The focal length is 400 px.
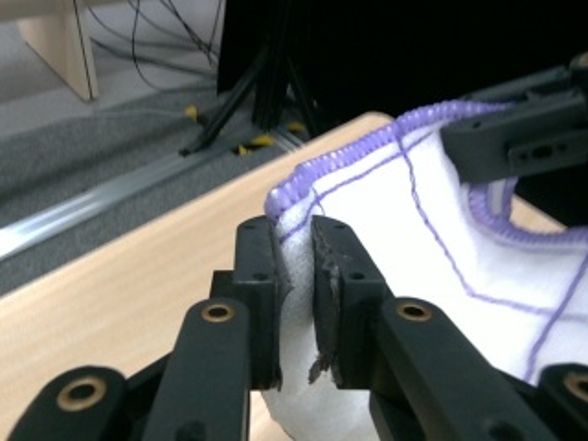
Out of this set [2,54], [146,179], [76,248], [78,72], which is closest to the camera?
[76,248]

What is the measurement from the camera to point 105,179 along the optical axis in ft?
3.909

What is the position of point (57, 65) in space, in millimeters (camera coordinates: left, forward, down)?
(903, 1445, -595)

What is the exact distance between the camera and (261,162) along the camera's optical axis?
1.391 meters

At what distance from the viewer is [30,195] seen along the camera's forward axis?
3.569 ft

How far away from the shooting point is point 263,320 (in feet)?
0.256

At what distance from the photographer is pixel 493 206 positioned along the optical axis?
0.498 feet

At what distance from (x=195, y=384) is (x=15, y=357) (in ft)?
0.841

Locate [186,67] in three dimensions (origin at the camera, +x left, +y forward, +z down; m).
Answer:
(0.470, 1.705, -0.671)

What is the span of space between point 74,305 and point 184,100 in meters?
1.410

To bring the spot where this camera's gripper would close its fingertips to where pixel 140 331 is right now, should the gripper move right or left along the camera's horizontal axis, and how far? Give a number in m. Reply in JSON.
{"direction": "left", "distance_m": 0.106}

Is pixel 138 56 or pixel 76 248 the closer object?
pixel 76 248

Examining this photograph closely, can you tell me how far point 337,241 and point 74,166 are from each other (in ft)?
4.337

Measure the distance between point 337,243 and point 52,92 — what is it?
167.8 cm

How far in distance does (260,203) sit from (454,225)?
24.5 centimetres

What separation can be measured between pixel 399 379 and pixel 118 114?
154.7 centimetres

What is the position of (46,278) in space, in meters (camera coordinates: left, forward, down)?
(0.182, 0.278, 0.043)

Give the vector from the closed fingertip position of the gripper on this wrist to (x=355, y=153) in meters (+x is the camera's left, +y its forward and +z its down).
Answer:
(-0.020, 0.015, -0.029)

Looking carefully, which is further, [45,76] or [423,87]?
[45,76]

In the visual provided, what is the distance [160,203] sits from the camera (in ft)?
3.847

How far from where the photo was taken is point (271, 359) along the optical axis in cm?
8.0

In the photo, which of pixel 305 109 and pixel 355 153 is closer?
pixel 355 153

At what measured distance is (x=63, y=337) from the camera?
25.4 centimetres

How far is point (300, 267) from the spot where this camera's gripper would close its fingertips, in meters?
0.015

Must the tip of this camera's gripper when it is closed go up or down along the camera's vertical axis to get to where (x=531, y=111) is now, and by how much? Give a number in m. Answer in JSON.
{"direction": "up", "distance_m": 0.039}

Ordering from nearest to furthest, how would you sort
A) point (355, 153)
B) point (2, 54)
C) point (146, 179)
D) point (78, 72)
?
point (355, 153) → point (146, 179) → point (78, 72) → point (2, 54)

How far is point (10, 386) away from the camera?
228 millimetres
